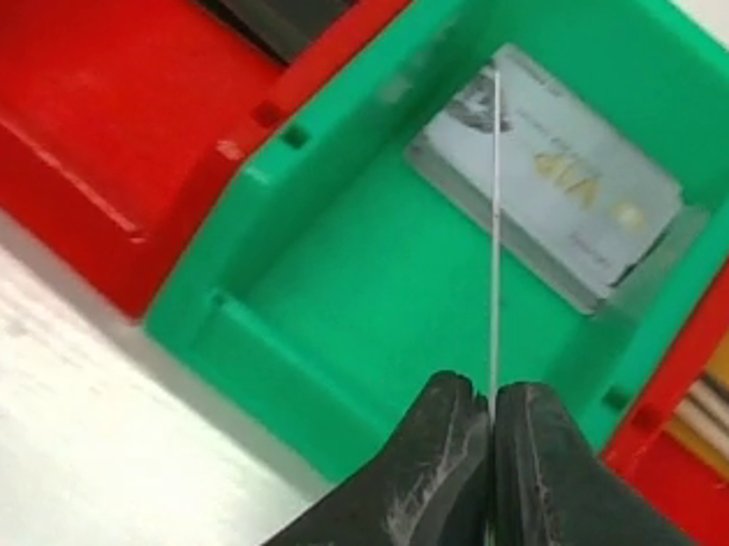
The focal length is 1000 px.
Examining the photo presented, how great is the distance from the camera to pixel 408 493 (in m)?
0.09

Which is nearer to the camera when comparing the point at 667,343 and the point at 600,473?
the point at 600,473

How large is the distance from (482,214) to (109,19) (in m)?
0.14

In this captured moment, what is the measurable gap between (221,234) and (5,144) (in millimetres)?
71

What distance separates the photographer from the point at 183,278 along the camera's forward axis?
11.24 inches

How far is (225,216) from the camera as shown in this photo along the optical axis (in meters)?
0.27

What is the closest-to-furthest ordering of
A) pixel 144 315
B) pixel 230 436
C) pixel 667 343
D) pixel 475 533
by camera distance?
pixel 475 533
pixel 667 343
pixel 144 315
pixel 230 436

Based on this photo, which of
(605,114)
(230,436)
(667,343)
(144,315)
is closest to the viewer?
(667,343)

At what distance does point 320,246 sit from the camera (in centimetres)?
34.5

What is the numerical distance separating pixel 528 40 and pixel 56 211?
0.17m

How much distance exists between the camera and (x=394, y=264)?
0.35 m

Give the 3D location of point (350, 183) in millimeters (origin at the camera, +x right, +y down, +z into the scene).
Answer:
(-3, -31, 351)

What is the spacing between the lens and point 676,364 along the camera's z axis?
268mm

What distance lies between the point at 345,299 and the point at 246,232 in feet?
0.24

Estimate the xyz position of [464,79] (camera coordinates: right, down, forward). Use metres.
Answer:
(0.037, -0.070, 0.362)

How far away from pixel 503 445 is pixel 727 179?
240 millimetres

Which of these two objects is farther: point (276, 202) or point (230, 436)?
point (230, 436)

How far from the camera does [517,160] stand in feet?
1.15

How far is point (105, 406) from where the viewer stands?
319mm

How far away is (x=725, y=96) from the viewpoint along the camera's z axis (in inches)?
12.27

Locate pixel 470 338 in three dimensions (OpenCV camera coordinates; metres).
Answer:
(0.038, 0.023, 0.343)

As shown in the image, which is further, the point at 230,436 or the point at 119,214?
the point at 230,436

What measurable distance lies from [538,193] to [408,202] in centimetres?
4.6
